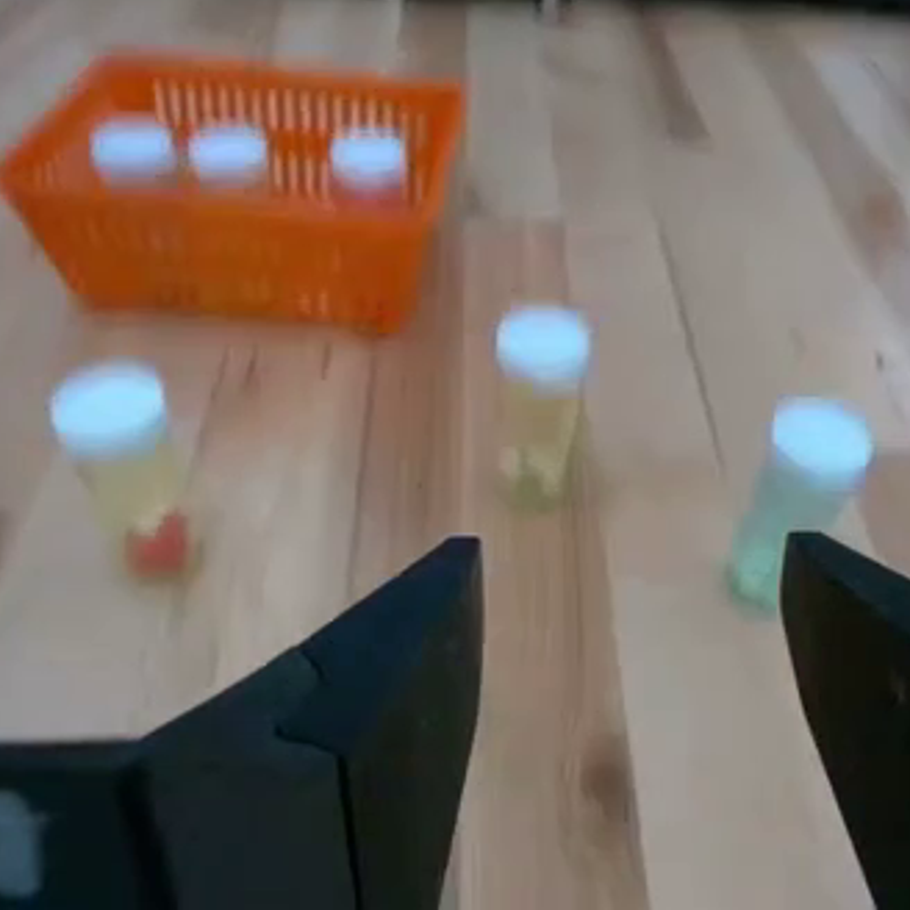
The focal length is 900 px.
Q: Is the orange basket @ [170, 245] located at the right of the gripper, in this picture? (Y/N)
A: N
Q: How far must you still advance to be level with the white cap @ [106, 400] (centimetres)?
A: Roughly 11.1 cm ahead of the tips.
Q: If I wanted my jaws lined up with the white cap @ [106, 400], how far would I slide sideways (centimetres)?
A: About 12.2 cm left.
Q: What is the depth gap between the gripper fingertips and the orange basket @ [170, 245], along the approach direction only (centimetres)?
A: About 21.6 cm along the axis.
